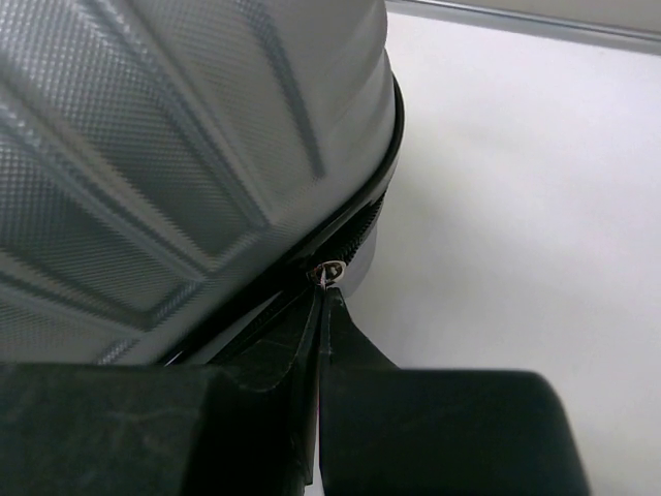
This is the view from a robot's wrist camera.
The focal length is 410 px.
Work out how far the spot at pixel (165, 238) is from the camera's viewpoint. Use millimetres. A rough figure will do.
110

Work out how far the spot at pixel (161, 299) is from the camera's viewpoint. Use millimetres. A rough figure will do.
125

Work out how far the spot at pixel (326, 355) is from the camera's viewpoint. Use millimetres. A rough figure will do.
83

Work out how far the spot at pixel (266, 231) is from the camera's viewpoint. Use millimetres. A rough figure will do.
128

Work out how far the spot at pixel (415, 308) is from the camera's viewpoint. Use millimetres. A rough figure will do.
257

